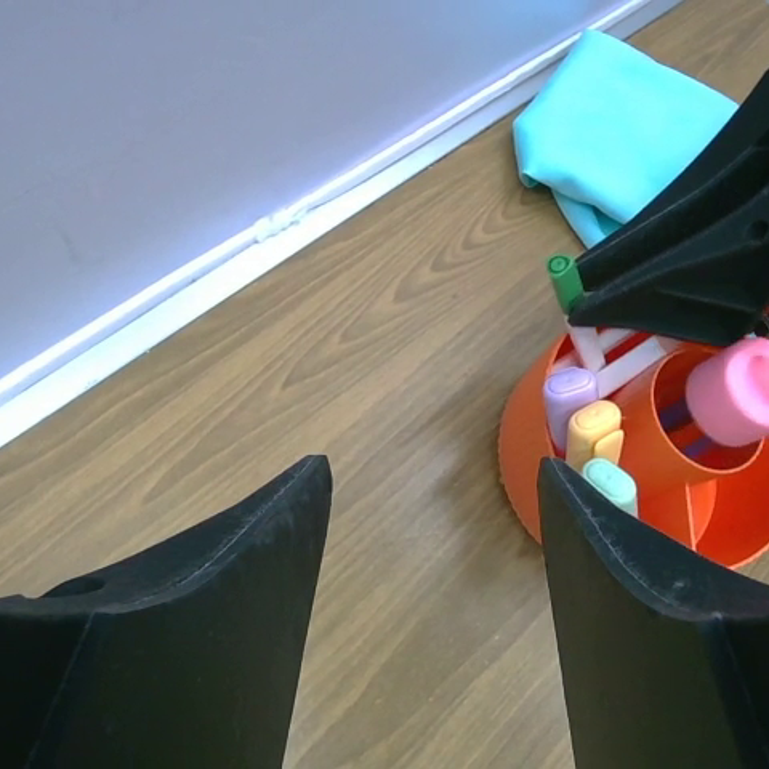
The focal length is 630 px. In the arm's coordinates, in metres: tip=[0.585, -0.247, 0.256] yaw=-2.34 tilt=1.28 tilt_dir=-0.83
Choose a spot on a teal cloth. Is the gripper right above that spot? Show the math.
Teal cloth: pixel (617, 120)
Going straight down, the gripper lands at: (368, 577)
Gap right in the picture ≈ 0.167 m
Gap up in the picture ≈ 0.333 m
Picture right, in the arm's axes = (cos(yaw), sin(yaw)) = (cos(-2.34), sin(-2.34)) = (-0.696, -0.718)
Picture up, in the arm's axes = (-sin(yaw), cos(yaw)) = (0.718, -0.696)
Move = gap right × picture right + gap up × picture up = 0.167 × (-0.696, -0.718) + 0.333 × (0.718, -0.696) = (0.123, -0.352) m
New position = tip + move = (0.585, -0.247) + (0.123, -0.352) = (0.708, -0.599) m
Distance to move = √(0.123² + (-0.352)²) = 0.373 m
Lined up (within 0.02 m)? 0.373 ≥ 0.02, so no
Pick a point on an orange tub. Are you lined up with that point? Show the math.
Orange tub: pixel (728, 505)
Going straight down, the gripper lands at: (368, 577)
Gap right in the picture ≈ 0.194 m
Gap up in the picture ≈ 0.036 m
Picture right, in the arm's axes = (cos(yaw), sin(yaw)) = (cos(-2.34), sin(-2.34)) = (-0.696, -0.718)
Picture up, in the arm's axes = (-sin(yaw), cos(yaw)) = (0.718, -0.696)
Move = gap right × picture right + gap up × picture up = 0.194 × (-0.696, -0.718) + 0.036 × (0.718, -0.696) = (-0.109, -0.164) m
New position = tip + move = (0.585, -0.247) + (-0.109, -0.164) = (0.476, -0.411) m
Distance to move = √((-0.109)² + (-0.164)²) = 0.197 m
Lined up (within 0.02 m)? 0.197 ≥ 0.02, so no
